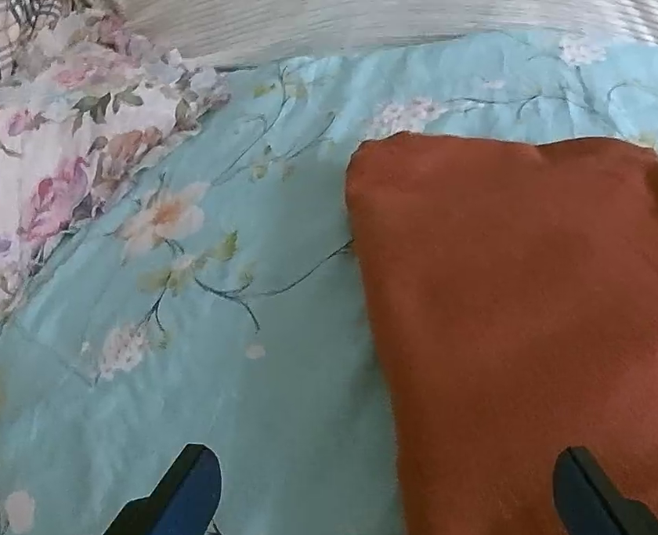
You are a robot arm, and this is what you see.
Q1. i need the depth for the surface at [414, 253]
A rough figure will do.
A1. 11 inches

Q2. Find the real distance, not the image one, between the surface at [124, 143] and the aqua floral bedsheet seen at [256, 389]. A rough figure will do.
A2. 14 inches

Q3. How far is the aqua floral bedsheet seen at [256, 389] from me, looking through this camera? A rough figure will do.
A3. 11 inches

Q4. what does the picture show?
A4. a plain rust-colored cloth lies on light blue floral fabric, with a pink and white flowery fabric at the upper left and two dark gripper fingers at the bottom.

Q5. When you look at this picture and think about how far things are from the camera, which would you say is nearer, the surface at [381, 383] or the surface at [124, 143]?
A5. The surface at [381, 383]

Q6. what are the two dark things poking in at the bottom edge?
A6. they look like the tips of the gripper's fingers.

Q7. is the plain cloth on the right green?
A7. no, it's rusty orange-brown

